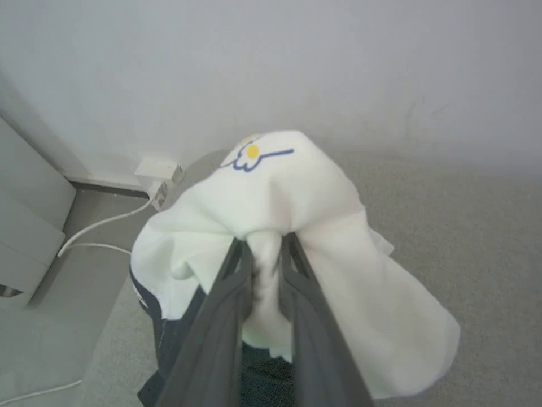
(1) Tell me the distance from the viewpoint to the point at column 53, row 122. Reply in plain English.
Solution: The range from the camera to the point at column 53, row 122 is 0.591 m.
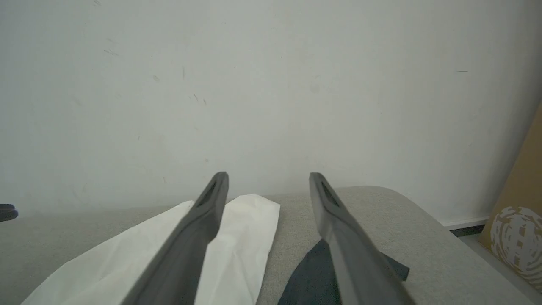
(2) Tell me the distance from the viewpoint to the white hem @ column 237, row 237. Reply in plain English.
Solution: The range from the camera to the white hem @ column 237, row 237 is 0.319 m.
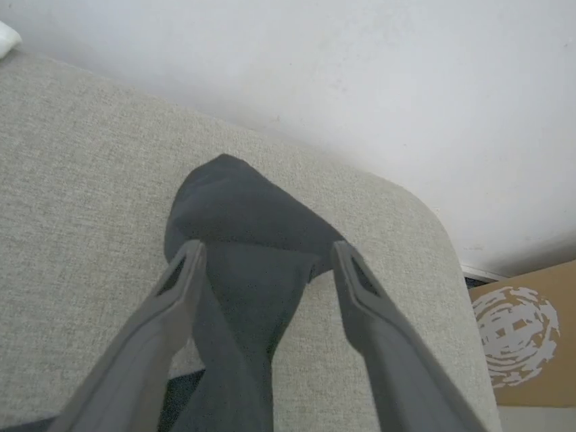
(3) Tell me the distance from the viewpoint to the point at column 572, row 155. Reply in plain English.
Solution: The range from the camera to the point at column 572, row 155 is 0.429 m.
